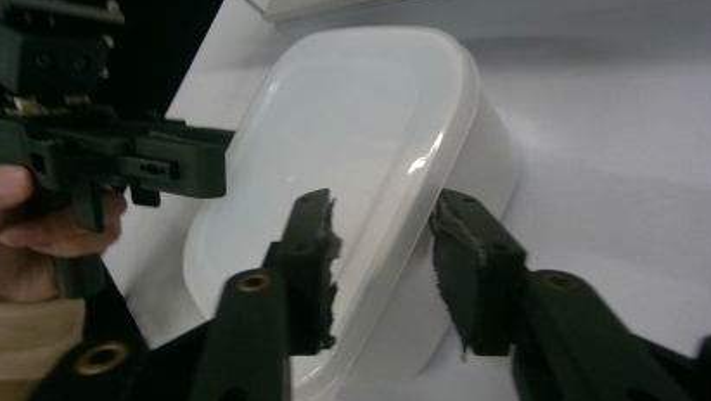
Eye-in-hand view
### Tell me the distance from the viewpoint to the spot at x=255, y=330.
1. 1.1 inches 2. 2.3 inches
2. 2.3 inches

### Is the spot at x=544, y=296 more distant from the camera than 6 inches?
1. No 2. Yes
1. No

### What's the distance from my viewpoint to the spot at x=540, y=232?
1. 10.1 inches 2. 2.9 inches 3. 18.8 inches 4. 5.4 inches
4. 5.4 inches

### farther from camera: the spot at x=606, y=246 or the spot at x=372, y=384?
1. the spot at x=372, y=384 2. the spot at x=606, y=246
1. the spot at x=372, y=384

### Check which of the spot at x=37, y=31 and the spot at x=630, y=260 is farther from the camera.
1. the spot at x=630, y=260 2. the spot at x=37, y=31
2. the spot at x=37, y=31

